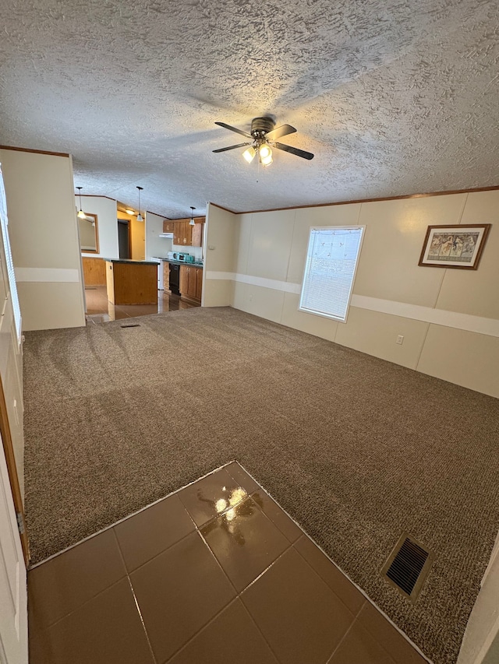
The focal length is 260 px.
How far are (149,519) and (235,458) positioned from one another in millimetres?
632

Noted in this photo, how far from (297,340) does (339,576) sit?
3.53 m

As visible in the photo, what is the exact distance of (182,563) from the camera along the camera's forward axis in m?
1.18

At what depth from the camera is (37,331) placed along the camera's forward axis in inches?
154

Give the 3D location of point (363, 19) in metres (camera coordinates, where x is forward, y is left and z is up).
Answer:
(1.39, -0.61, 1.68)

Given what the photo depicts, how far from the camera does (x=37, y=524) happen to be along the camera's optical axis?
50.6 inches

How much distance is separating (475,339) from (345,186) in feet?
8.65

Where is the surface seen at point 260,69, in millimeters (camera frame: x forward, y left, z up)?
(1838, -80, 1866)

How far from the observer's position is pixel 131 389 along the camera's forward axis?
2.53 metres

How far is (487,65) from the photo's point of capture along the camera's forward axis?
61.1 inches

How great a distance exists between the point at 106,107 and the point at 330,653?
406 centimetres

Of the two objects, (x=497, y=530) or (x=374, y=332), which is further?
(x=374, y=332)

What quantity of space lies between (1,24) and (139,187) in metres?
4.78

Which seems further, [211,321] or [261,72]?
[211,321]

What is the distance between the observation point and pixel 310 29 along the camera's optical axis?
1477mm

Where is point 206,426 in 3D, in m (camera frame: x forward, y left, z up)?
(2.11, 0.35, -0.77)

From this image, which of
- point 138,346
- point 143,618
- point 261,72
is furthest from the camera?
point 138,346

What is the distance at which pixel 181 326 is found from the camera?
4742 mm

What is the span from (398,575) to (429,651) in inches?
9.6

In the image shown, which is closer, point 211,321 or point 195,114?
point 195,114

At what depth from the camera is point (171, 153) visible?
3.72 metres

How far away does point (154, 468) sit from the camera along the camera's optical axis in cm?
167

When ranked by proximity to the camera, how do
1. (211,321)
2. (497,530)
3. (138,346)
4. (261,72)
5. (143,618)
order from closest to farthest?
(143,618) → (497,530) → (261,72) → (138,346) → (211,321)
